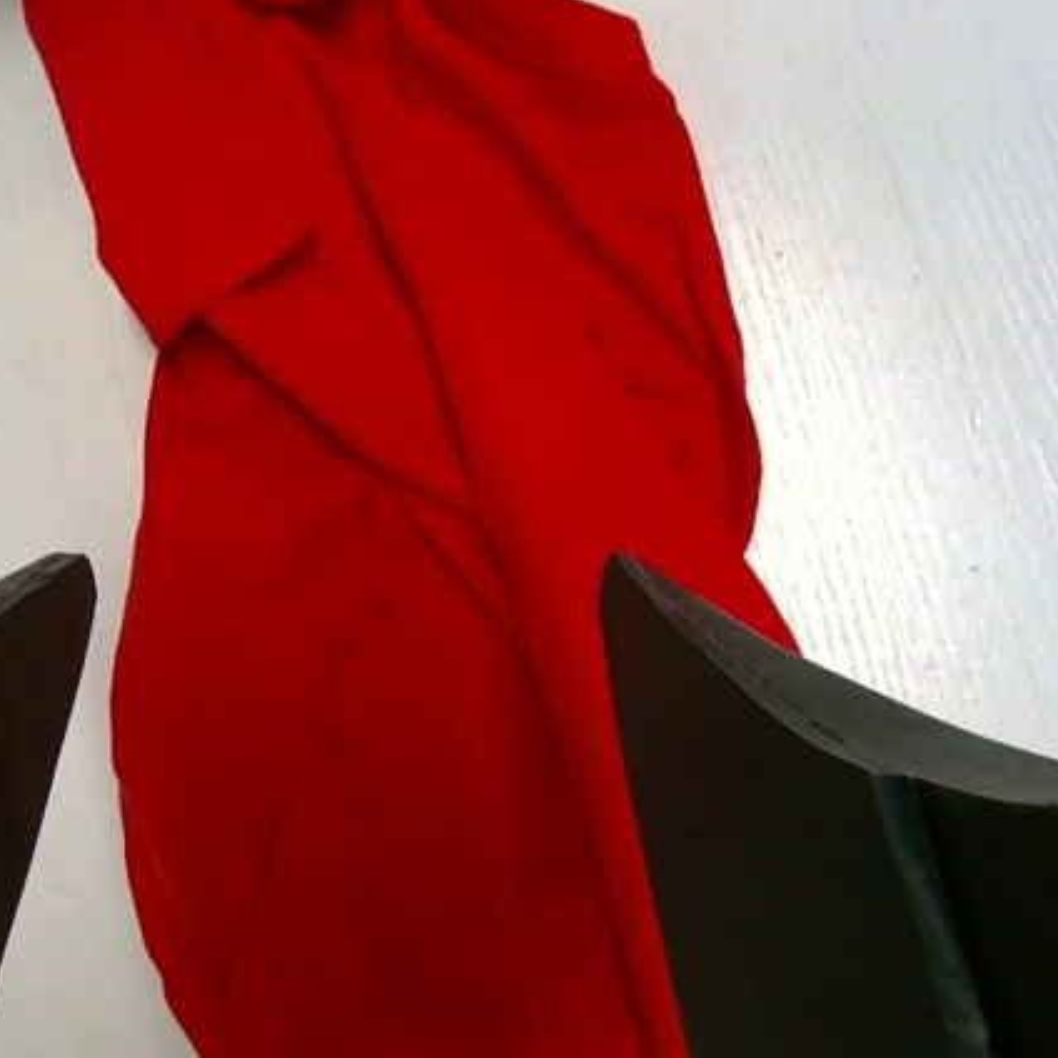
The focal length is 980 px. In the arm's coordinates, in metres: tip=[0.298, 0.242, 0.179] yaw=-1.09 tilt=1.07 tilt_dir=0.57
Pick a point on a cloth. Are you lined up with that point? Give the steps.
Cloth: pixel (402, 223)
Where the gripper would land if lowered vertically: (451, 615)
Error right in the picture ≈ -0.011 m
Error up in the picture ≈ 0.119 m
Picture right, in the arm's axes = (cos(yaw), sin(yaw)) = (cos(-1.09), sin(-1.09)) = (0.462, -0.887)
Picture up, in the arm's axes = (-sin(yaw), cos(yaw)) = (0.887, 0.462)
Move = error right × picture right + error up × picture up = -0.011 × (0.462, -0.887) + 0.119 × (0.887, 0.462) = (0.100, 0.065) m
Goal = tip + move = (0.298, 0.242) + (0.100, 0.065) = (0.398, 0.307) m
Length of the move = √(0.100² + 0.065²) = 0.119 m
Lined up (within 0.02 m)? 0.119 ≥ 0.02, so no
